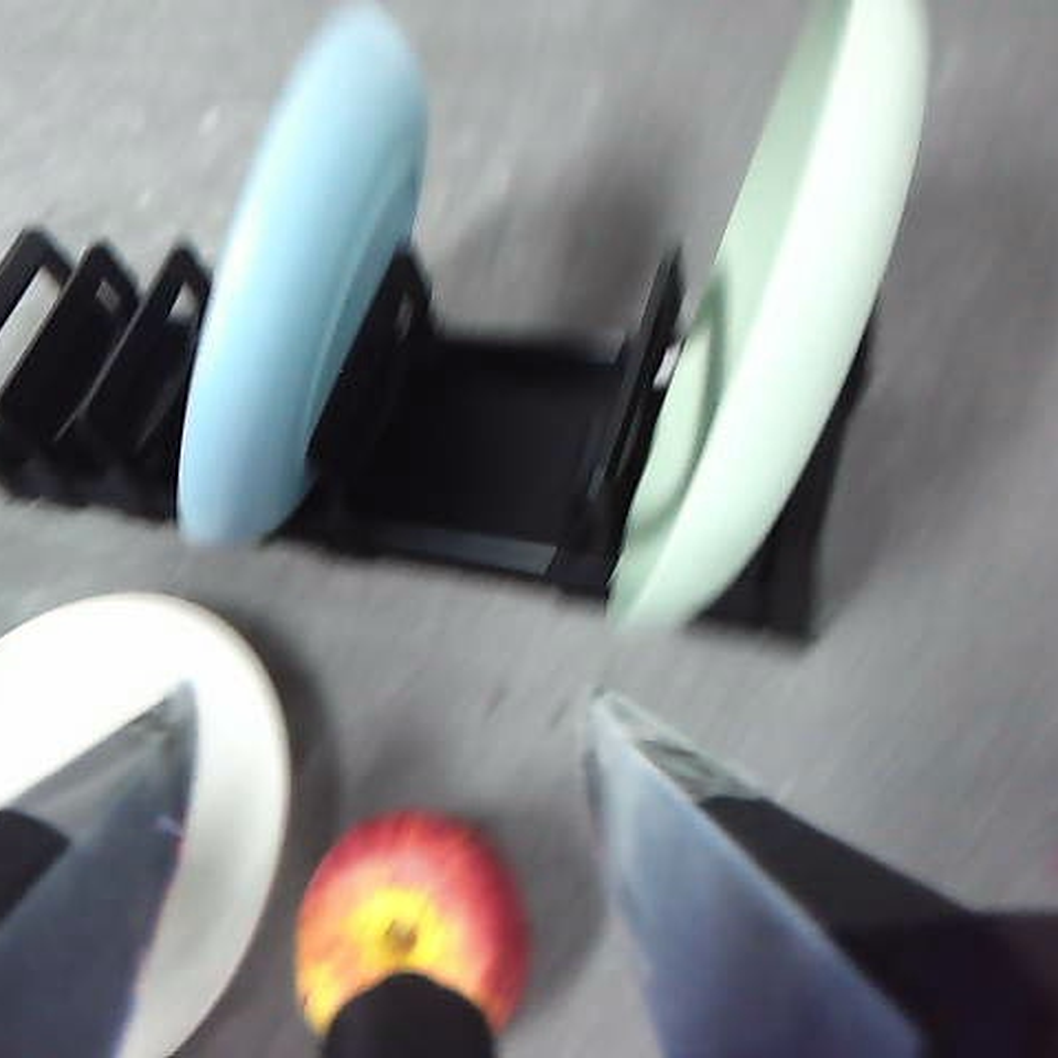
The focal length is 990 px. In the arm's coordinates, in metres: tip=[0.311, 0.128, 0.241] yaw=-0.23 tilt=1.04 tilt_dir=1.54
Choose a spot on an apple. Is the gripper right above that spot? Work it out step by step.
Apple: pixel (411, 893)
Where the gripper would land: (614, 1032)
Offset right in the picture ≈ -0.048 m
Offset up in the picture ≈ 0.028 m
Picture right, in the arm's axes = (cos(yaw), sin(yaw)) = (cos(-0.23), sin(-0.23)) = (0.974, -0.228)
Picture up, in the arm's axes = (-sin(yaw), cos(yaw)) = (0.228, 0.974)
Move = offset right × picture right + offset up × picture up = -0.048 × (0.974, -0.228) + 0.028 × (0.228, 0.974) = (-0.040, 0.038) m
Goal = tip + move = (0.311, 0.128) + (-0.040, 0.038) = (0.271, 0.166) m
Length of the move = √((-0.040)² + 0.038²) = 0.055 m
Lined up (within 0.02 m)? 0.055 ≥ 0.02, so no
